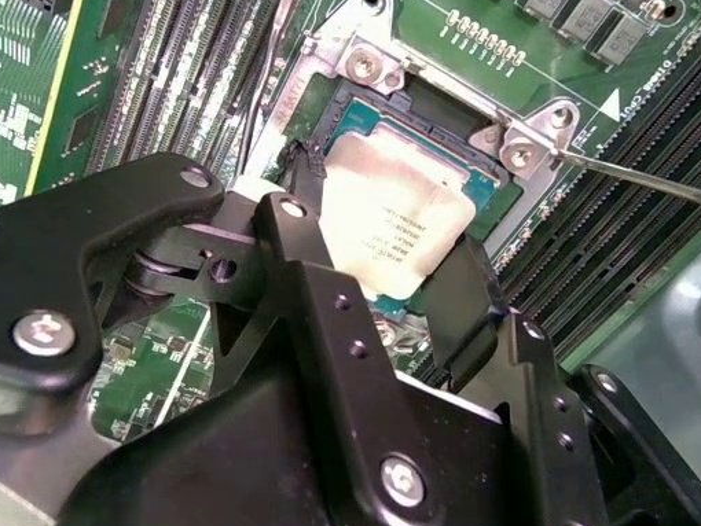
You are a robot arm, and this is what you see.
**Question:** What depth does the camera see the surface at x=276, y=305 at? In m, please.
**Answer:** Roughly 0.093 m.

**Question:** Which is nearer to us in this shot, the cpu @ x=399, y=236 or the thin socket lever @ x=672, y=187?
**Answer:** The thin socket lever.

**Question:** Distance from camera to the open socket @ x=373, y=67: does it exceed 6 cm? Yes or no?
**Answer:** Yes.

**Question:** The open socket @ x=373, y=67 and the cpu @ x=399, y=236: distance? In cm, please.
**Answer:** Roughly 4.6 cm.

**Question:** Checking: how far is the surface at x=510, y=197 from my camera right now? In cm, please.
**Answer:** Roughly 15.3 cm.

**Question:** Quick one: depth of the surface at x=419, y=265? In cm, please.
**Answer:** Roughly 15.8 cm.

